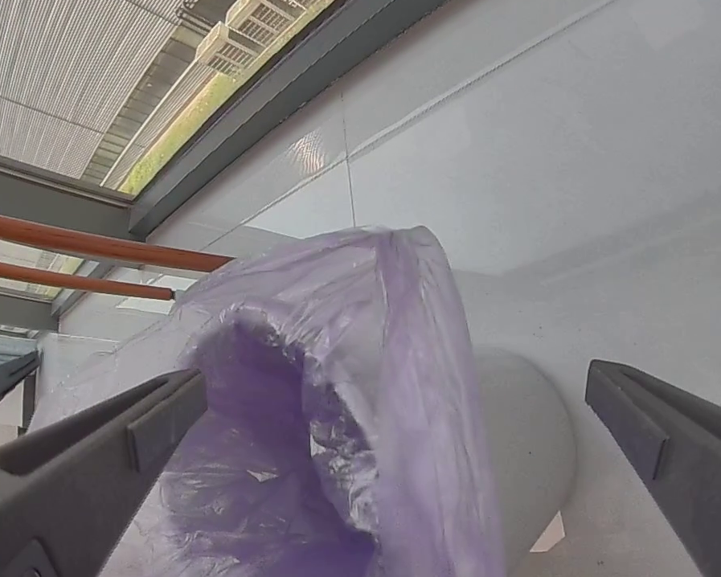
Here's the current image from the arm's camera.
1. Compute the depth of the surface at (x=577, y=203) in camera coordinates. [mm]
Approximately 323 millimetres.
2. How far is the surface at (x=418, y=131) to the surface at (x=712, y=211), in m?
About 0.32 metres.
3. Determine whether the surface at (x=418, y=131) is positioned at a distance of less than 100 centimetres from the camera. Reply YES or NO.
YES
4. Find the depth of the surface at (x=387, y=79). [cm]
Depth: 50 centimetres.
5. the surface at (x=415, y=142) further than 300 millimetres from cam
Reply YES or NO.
YES
